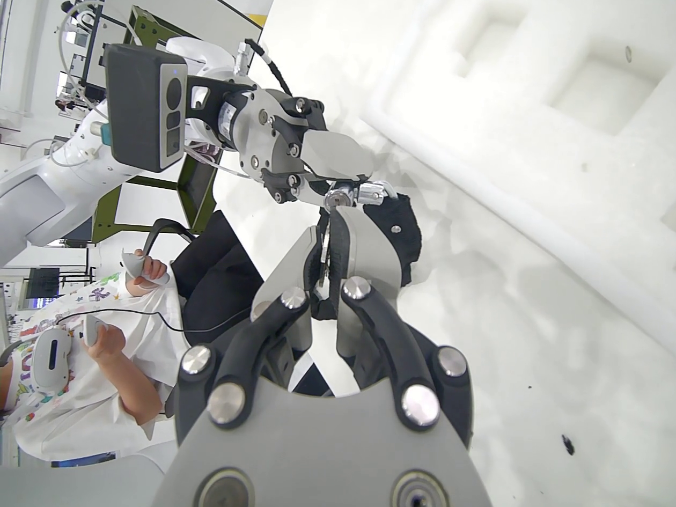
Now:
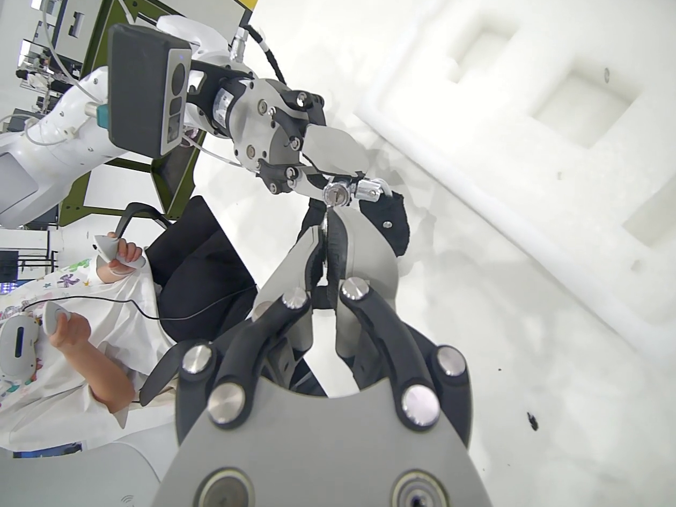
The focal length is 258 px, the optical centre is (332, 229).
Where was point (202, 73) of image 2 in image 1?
[206, 88]
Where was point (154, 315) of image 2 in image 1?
[179, 327]
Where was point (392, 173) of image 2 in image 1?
[403, 176]
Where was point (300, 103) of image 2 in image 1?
[299, 109]
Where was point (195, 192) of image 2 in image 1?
[216, 206]
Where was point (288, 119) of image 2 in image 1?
[287, 126]
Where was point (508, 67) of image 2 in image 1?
[518, 56]
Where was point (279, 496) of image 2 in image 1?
on the gripper
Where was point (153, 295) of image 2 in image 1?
[177, 307]
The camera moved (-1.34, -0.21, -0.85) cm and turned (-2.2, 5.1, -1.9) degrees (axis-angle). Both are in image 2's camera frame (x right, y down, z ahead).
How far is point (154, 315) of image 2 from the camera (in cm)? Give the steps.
In image 1: (179, 327)
Lens distortion: small
Without the rotation = (179, 327) rotated by (2.2, -5.1, 1.9) degrees = (145, 316)
Shift in x = 145 − 154 = -9 px, too small to triangulate
Depth by eye ≈ 62.7 cm
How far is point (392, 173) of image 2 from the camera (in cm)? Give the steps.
In image 1: (403, 176)
Lens distortion: small
Without the rotation = (403, 176) rotated by (2.2, -5.1, 1.9) degrees = (381, 169)
Shift in x = 381 − 392 = -11 px
Pixels from centre = 381 − 332 = 49 px
Depth = (focal length × move right − pixels from centre × move ahead) / shift = (258 × (-1.34) − 49 × (-0.85)) / (-11) = (-345.72 − (-41.65)) / (-11) = -304.07 / (-11) = 27.6 cm
